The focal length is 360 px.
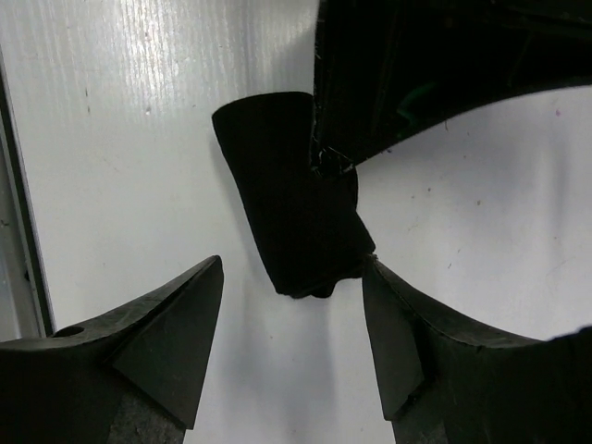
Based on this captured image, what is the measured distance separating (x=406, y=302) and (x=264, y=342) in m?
0.13

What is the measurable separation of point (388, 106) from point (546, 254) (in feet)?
0.52

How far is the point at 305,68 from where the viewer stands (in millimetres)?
183

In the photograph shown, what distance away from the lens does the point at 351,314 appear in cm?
20.8

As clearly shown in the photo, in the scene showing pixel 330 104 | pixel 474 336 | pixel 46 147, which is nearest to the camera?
pixel 474 336

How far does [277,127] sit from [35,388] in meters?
0.12

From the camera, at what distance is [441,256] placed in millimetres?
210

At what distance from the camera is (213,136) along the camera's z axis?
0.18 metres

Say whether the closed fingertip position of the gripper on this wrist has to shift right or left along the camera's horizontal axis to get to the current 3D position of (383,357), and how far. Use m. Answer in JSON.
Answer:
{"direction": "right", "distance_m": 0.029}

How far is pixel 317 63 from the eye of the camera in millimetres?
127

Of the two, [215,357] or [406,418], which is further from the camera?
[215,357]

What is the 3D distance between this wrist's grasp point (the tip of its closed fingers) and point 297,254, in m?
0.009

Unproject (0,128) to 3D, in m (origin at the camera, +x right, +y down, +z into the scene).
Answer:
(-0.142, -0.043, 0.169)

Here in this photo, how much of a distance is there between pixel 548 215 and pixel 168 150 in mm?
218

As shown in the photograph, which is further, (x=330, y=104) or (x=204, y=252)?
(x=204, y=252)

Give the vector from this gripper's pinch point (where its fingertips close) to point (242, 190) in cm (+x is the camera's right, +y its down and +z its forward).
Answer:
(-2.1, -3.2, 1.1)

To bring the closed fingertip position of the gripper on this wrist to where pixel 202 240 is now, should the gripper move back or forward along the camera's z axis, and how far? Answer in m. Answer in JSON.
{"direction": "forward", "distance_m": 0.041}

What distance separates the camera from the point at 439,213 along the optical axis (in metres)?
0.20

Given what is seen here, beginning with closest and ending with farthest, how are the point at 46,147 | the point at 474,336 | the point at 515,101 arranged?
the point at 474,336 < the point at 46,147 < the point at 515,101

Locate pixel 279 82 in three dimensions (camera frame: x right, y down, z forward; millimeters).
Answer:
(-12, -69, 182)

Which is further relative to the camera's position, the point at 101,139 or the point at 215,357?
the point at 215,357

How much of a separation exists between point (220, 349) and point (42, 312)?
94mm

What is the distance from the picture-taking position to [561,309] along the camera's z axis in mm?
226

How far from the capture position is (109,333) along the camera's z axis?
75 millimetres

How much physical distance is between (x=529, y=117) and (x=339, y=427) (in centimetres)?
21.3

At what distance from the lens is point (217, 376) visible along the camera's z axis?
0.20 metres

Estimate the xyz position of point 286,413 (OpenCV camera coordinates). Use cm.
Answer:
(-1.0, 11.5, 21.4)
